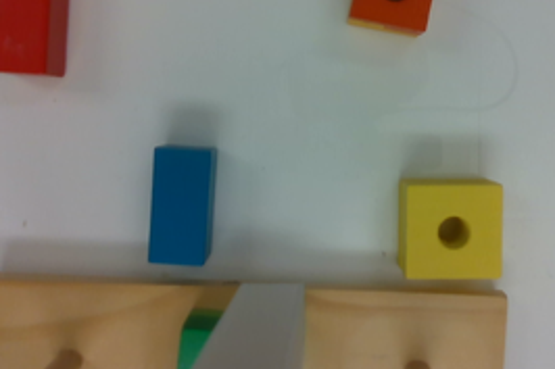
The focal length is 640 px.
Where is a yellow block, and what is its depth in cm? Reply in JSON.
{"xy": [451, 217], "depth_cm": 34.7}
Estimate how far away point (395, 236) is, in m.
0.362
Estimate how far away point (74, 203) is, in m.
0.356
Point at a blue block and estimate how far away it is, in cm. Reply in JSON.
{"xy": [184, 171], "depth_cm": 32.9}
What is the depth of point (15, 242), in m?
0.356
